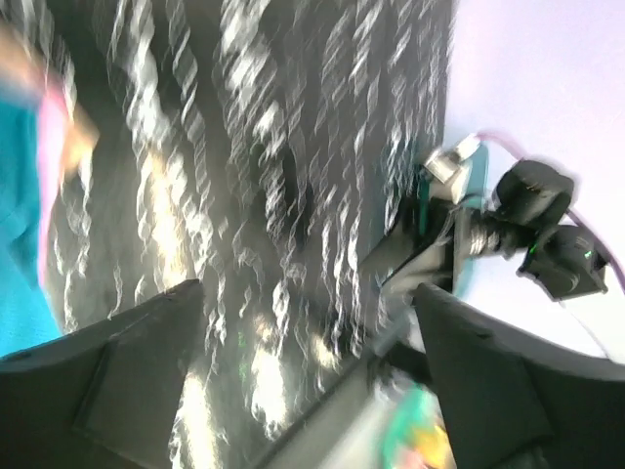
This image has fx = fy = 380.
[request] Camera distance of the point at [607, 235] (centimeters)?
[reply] About 78 centimeters from the camera.
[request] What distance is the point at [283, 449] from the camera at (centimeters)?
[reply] That's 52 centimeters.
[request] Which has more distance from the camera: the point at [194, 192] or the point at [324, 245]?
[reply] The point at [324, 245] is further.
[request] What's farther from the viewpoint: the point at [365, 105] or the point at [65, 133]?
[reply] The point at [365, 105].
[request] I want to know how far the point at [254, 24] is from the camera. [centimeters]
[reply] Close to 35 centimeters.
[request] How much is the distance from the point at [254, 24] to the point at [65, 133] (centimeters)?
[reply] 22 centimeters
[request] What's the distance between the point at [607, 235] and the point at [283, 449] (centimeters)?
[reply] Looks like 77 centimeters.
